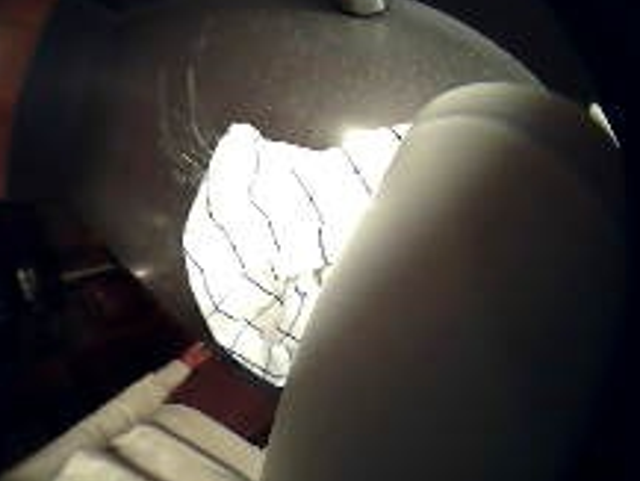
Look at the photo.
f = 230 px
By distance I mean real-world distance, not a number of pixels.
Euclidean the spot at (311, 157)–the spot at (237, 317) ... 0.213 m
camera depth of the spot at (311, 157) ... 0.241 m
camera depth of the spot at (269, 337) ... 0.274 m
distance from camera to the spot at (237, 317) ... 0.271 m
